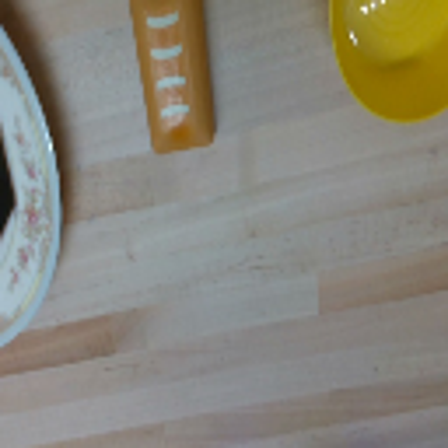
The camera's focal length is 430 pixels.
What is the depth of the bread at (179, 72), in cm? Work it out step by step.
Actual size ≈ 4.7 cm
Edges: (141, 78), (207, 68)
Size in pixels = √((207 - 141)² + (78 - 68)²) = 67 px
Distance = focal length × actual size / size in pixels = 430 × 4.7 / 67 = 30.2 cm
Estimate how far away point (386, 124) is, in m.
0.346
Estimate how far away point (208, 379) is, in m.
0.439
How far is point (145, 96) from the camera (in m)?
0.317
